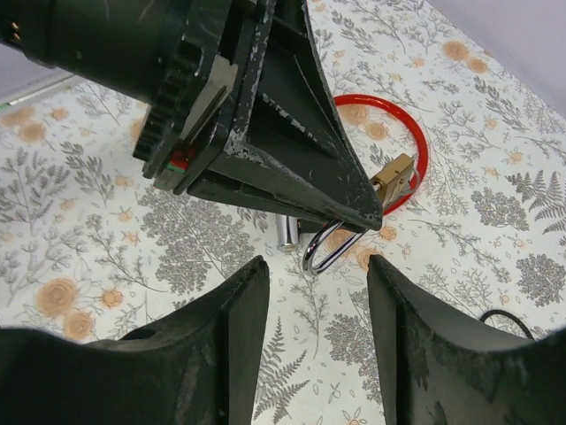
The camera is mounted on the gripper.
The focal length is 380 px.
Input: If you measured from the camera, would point [322, 87] or point [415, 26] be closer?
Output: point [322, 87]
Input: Point [275, 385] and point [376, 226]: which is further from the camera?
Output: point [275, 385]
Input: What distance is point [155, 27] from the camera at, in mm? Roughly is fine.
Output: 123 millimetres
Input: How far is point [295, 383] from where the picture was taken, in mm? Roughly is fine.
Output: 369 millimetres
Input: Camera-to-point [441, 255] range, in mm? Roughly is fine.
Output: 418 millimetres
Input: How far is point [376, 226] from point [415, 26], in mm? Roughly is fine.
Output: 531 millimetres
Input: Point [275, 385] from point [322, 87], distance, in mm? Roughly is fine.
Output: 306 millimetres
Input: What distance is there between point [441, 255] and point [155, 27], in mm? Roughly is fine.
Output: 383 millimetres
